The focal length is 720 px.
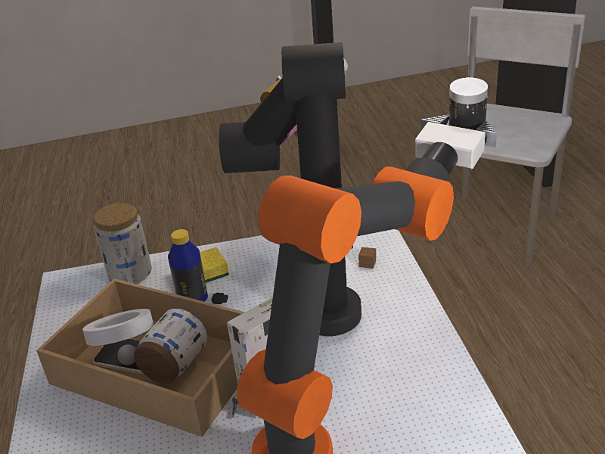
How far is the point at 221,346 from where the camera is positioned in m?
1.226

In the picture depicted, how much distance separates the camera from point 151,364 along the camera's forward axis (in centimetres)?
112.5

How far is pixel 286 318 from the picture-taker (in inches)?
34.52

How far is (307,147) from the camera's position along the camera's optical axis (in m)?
1.096

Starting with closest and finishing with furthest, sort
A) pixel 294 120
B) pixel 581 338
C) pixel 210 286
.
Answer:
pixel 294 120 → pixel 210 286 → pixel 581 338

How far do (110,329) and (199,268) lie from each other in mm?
234

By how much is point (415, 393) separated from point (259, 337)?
0.885 feet

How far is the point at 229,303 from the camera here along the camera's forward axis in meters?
1.328

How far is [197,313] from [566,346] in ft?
5.172

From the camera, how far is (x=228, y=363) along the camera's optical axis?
110.2 cm

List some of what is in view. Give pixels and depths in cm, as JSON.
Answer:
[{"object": "cube", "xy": [367, 257], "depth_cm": 137.2}, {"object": "bottle", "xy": [467, 103], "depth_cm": 113.4}, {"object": "jar", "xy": [122, 243], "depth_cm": 134.1}, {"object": "plug", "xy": [219, 298], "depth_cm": 132.2}]

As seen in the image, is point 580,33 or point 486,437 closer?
point 486,437

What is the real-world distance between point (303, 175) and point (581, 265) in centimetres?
194.8

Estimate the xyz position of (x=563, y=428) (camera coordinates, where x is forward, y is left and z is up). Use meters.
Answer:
(2.097, -0.764, -0.590)

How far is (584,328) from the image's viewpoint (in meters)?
2.442

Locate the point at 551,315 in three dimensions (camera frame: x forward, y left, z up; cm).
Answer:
(251.0, -87.2, -31.1)

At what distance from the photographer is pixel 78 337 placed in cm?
122.2

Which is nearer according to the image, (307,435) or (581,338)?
(307,435)
